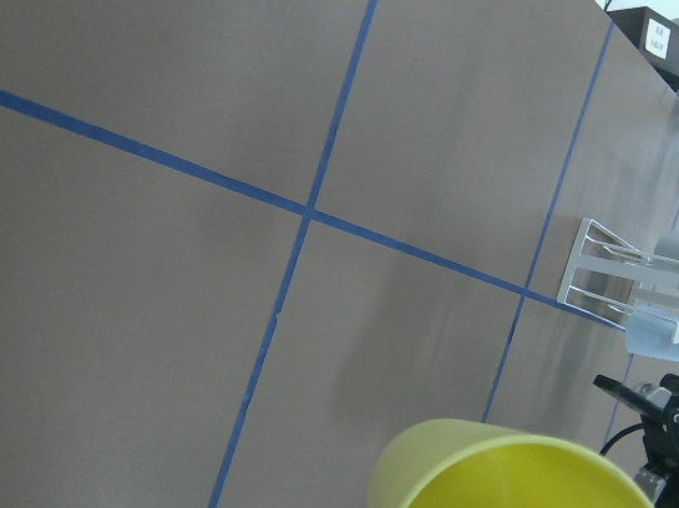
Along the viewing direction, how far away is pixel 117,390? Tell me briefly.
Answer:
The camera sees pixel 117,390 at a depth of 46.7 cm.
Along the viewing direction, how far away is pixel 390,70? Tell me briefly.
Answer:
The camera sees pixel 390,70 at a depth of 58.2 cm.
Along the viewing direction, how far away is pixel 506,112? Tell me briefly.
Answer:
The camera sees pixel 506,112 at a depth of 70.6 cm.
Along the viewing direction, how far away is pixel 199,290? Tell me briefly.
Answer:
The camera sees pixel 199,290 at a depth of 49.6 cm.
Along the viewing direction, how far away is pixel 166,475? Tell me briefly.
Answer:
The camera sees pixel 166,475 at a depth of 50.8 cm.
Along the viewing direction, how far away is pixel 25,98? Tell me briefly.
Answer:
The camera sees pixel 25,98 at a depth of 39.0 cm.
